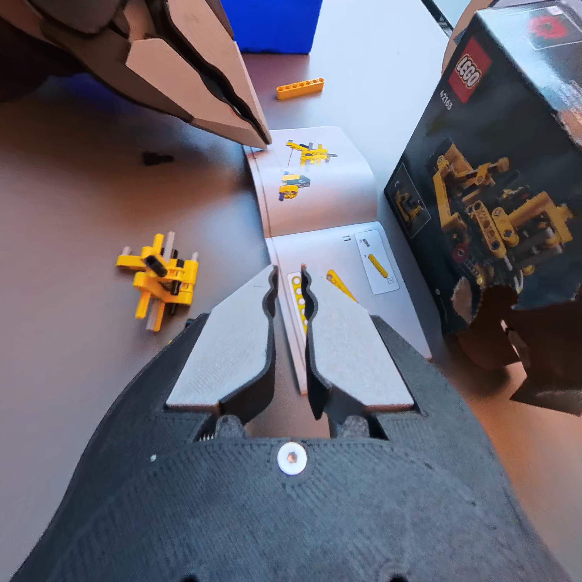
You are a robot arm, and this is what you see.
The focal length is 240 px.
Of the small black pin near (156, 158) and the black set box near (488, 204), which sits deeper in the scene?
small black pin

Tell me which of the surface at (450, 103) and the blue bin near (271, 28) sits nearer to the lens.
surface at (450, 103)

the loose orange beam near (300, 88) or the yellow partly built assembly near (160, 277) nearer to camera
yellow partly built assembly

